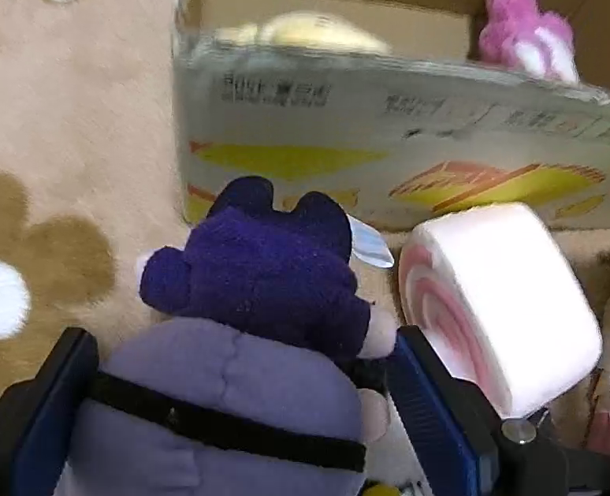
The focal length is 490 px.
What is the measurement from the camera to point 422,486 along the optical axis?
17.4cm

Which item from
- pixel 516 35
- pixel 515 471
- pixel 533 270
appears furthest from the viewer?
pixel 516 35

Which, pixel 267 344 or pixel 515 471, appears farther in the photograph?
pixel 267 344

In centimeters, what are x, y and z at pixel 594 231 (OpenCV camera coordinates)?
(16.4, -0.6, 24.0)

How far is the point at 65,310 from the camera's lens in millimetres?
174

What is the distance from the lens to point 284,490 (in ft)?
0.275

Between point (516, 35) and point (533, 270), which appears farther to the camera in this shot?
point (516, 35)

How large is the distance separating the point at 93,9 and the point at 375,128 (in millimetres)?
190

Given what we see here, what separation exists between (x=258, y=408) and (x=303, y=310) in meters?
0.026

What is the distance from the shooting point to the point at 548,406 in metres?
0.201

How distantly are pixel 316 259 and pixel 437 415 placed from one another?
44mm

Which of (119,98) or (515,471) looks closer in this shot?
(515,471)

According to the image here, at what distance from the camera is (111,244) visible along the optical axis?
188 mm

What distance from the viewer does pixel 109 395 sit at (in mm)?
87

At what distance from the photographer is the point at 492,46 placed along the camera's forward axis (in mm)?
218

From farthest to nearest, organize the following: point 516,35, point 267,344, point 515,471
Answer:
point 516,35, point 267,344, point 515,471

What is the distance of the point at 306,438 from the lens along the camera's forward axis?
0.088m

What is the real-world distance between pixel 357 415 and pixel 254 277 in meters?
0.037

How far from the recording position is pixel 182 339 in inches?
3.72

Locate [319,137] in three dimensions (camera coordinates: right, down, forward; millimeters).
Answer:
(4, -30, 130)

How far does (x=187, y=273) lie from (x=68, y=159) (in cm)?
12.2

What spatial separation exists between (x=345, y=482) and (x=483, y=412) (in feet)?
0.101

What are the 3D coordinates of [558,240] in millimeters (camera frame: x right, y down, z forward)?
(135, -1, 233)
